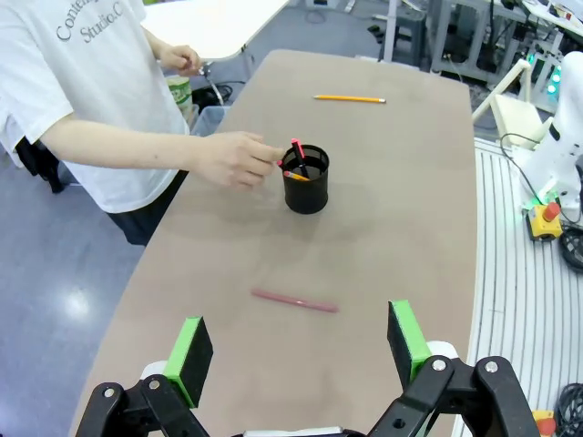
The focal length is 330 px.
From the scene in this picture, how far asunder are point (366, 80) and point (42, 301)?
203.0cm

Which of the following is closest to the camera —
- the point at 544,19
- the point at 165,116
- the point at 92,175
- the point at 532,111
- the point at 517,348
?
the point at 517,348

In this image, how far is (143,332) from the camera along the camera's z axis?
50.8 cm

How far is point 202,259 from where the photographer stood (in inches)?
22.67

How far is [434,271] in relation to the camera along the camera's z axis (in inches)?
21.22

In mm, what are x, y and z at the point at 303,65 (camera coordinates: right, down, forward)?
(26, -456, 873)

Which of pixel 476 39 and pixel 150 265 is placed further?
pixel 476 39

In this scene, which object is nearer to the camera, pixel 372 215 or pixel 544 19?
pixel 372 215

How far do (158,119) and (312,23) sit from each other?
9.518ft

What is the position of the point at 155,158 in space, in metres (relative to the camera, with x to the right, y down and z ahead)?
(-0.216, -0.102, 0.476)

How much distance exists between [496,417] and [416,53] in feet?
9.10

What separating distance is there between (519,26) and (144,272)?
2.56 m

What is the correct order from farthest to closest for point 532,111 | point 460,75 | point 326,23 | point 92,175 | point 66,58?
point 326,23 > point 460,75 > point 532,111 > point 92,175 > point 66,58

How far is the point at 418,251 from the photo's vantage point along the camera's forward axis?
56.1cm

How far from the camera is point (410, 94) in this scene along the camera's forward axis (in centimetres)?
78.6

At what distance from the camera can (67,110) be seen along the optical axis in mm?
445

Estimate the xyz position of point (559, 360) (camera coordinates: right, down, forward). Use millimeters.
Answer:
(609, 312, 534)

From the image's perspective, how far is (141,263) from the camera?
22.69 inches

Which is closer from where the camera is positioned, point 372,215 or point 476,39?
point 372,215

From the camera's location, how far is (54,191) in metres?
1.92

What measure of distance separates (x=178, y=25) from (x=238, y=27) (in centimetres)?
30.2

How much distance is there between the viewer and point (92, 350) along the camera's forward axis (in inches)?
54.77

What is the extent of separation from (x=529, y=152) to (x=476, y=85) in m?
1.81
